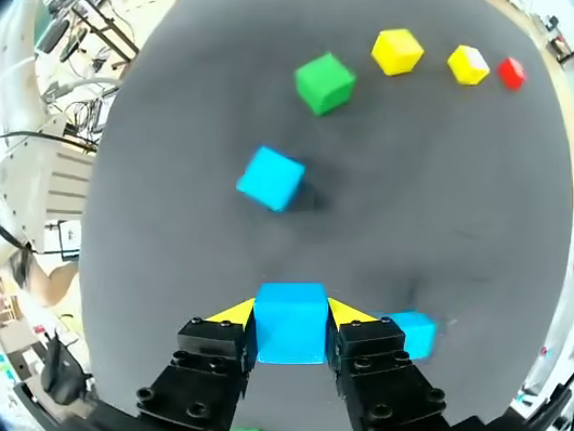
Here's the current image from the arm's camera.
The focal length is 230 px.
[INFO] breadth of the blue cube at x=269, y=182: 3.3 cm
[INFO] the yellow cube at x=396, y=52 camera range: 13.6 cm
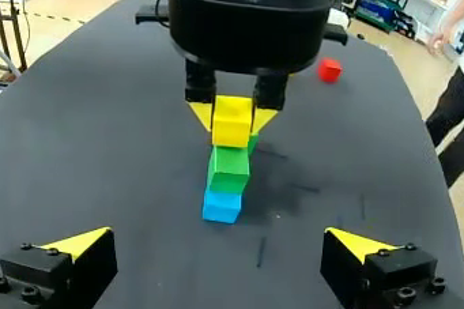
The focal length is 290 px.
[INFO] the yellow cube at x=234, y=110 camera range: 23.1 cm
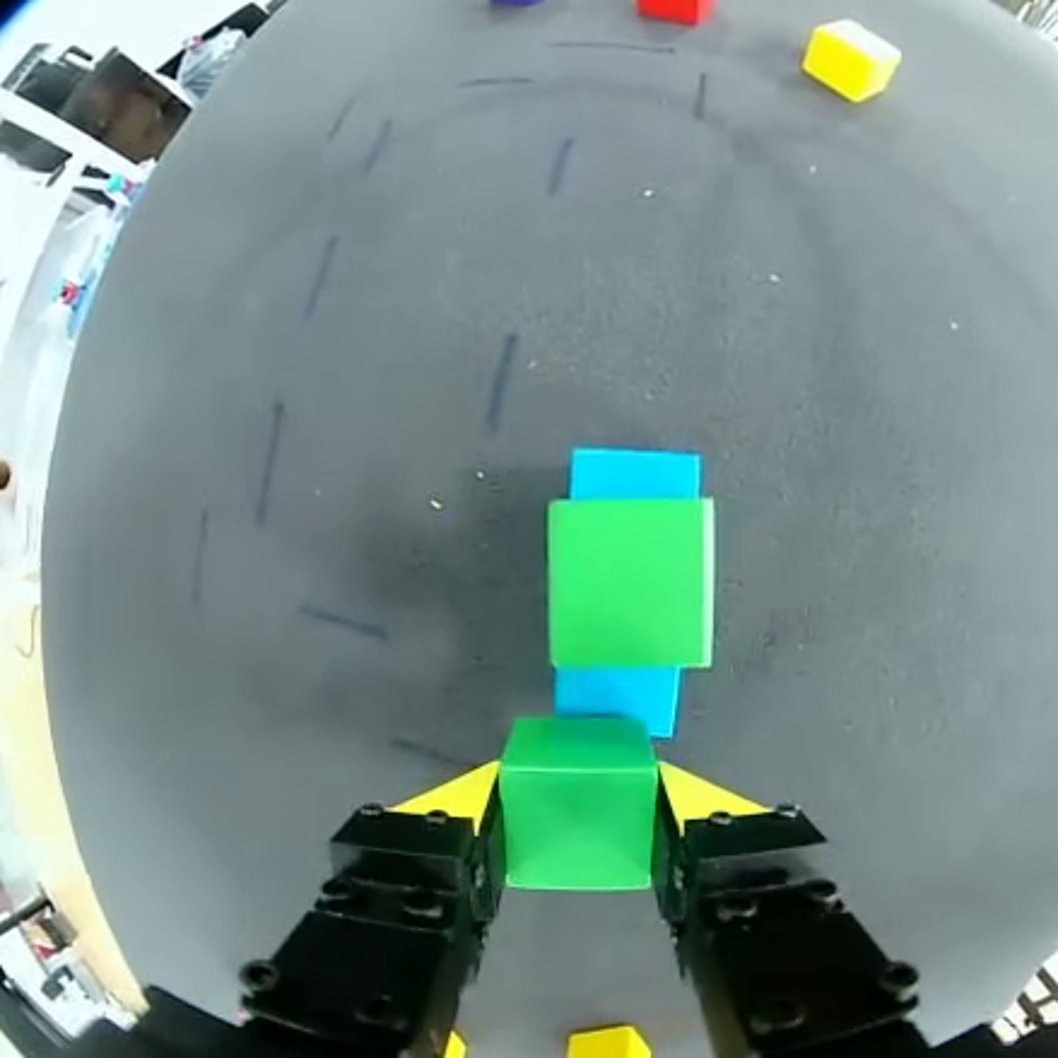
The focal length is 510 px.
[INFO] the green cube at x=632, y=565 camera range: 8.9 cm
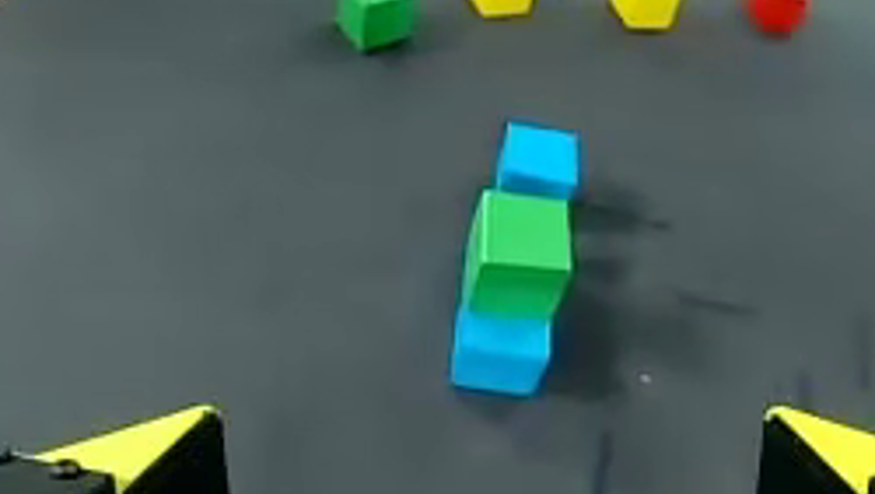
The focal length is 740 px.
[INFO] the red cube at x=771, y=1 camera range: 46.9 cm
